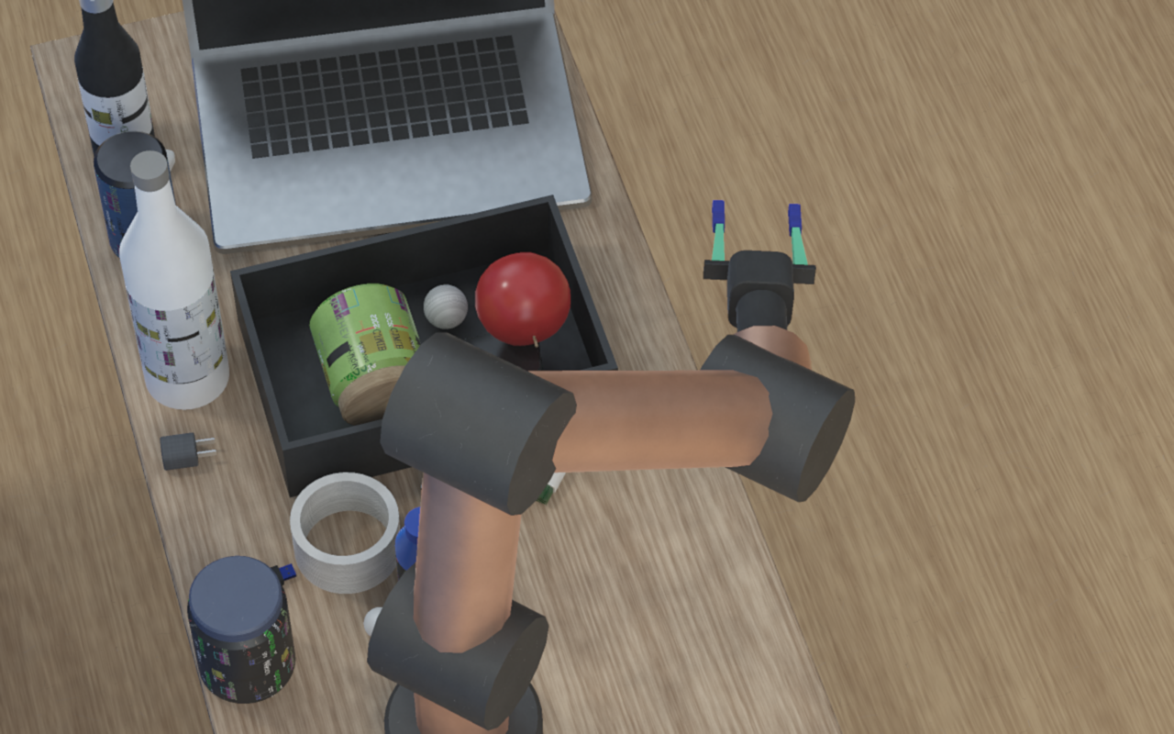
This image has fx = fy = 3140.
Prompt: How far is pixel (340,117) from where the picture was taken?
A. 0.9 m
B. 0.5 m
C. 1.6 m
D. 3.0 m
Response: D.

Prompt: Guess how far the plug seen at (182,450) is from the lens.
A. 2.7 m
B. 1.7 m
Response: A.

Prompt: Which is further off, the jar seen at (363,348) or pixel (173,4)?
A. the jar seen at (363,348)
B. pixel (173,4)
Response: B.

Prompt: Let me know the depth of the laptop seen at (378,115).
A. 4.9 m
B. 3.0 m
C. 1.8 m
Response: B.

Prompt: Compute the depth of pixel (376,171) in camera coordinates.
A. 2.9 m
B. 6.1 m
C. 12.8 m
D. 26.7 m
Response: A.

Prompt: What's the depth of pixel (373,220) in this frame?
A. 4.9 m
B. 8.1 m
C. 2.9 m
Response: C.

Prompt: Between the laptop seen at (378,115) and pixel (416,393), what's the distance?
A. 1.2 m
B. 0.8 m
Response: B.

